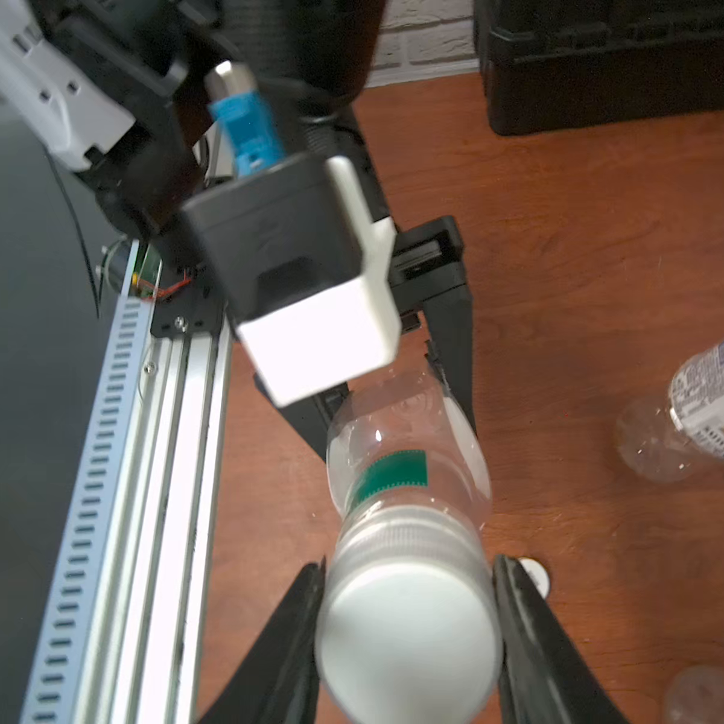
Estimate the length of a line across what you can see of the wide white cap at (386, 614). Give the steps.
True span ~ 3.4 cm
Opposite edges: (320, 614), (496, 614)
Span in the image = 496 - 320 = 176 px
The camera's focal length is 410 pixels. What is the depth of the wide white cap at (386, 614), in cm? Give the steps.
Distance = focal length * true span / span in the image = 410 * 3.4 / 176 = 7.9 cm
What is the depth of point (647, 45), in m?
0.392
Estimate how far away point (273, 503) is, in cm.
35.1
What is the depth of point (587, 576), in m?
0.313
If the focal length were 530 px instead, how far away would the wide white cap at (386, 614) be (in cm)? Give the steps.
Distance = focal length * true span / span in the image = 530 * 3.4 / 176 = 10.2 cm
